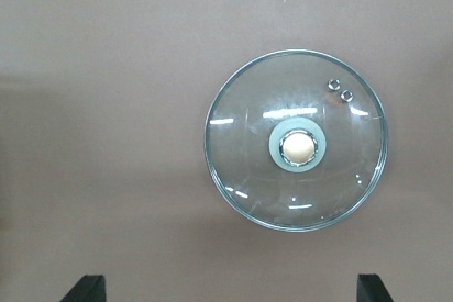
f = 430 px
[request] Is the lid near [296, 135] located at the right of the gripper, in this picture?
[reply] yep
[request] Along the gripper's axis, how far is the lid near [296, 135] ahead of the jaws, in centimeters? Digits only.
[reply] 34.1
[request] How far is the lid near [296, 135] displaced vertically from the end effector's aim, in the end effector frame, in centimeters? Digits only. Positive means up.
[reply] 1.8
